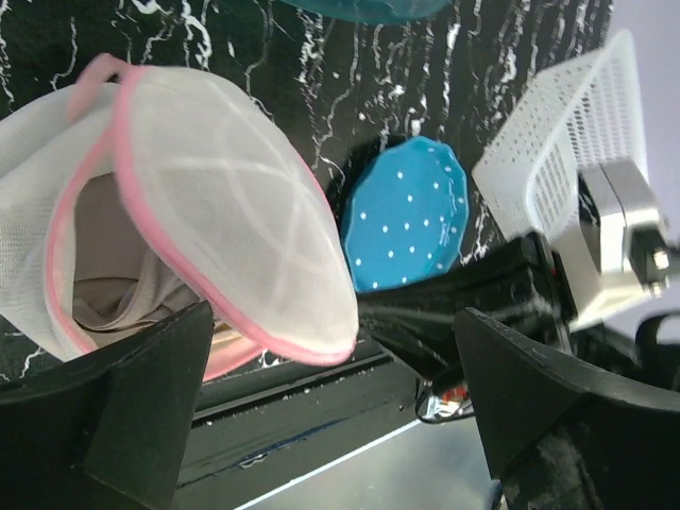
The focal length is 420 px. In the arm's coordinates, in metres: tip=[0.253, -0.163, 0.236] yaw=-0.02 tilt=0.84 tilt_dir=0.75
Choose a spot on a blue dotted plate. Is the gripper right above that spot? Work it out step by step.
Blue dotted plate: at (405, 220)
Spot straight below the gripper: (279, 280)
Error right in the picture ≈ 0.267 m
Error up in the picture ≈ -0.043 m (measured parallel to the ground, though from here the point appears above the landing spot)
Picture right, in the arm's axes = (cos(yaw), sin(yaw)) = (cos(-0.02), sin(-0.02)) = (1.000, -0.020)
Picture up, in the arm's axes = (-sin(yaw), cos(yaw)) = (0.020, 1.000)
Move = error right * picture right + error up * picture up = 0.267 * (1.000, -0.020) + (-0.043) * (0.020, 1.000) = (0.266, -0.048) m
Target = tip + move = (0.253, -0.163) + (0.266, -0.048) = (0.519, -0.211) m
Distance to move = sqrt(0.266^2 + (-0.048)^2) = 0.270 m
Lined up (within 0.02 m)? 0.270 >= 0.02, so no
